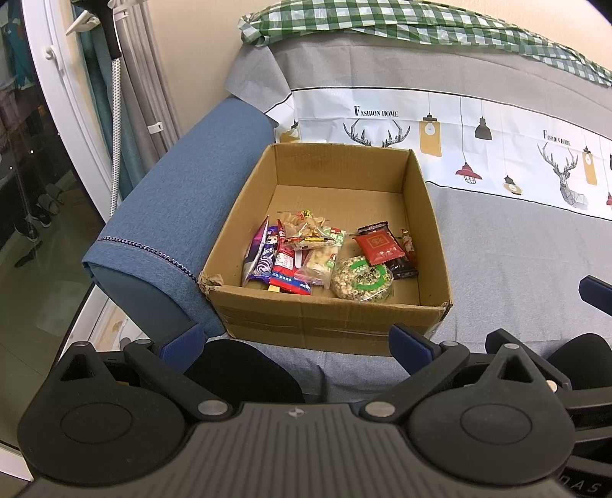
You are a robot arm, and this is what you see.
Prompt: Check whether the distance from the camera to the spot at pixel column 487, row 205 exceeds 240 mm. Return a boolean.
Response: True

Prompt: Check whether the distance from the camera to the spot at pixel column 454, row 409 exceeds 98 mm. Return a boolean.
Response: False

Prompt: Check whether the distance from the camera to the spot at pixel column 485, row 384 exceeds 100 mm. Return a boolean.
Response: False

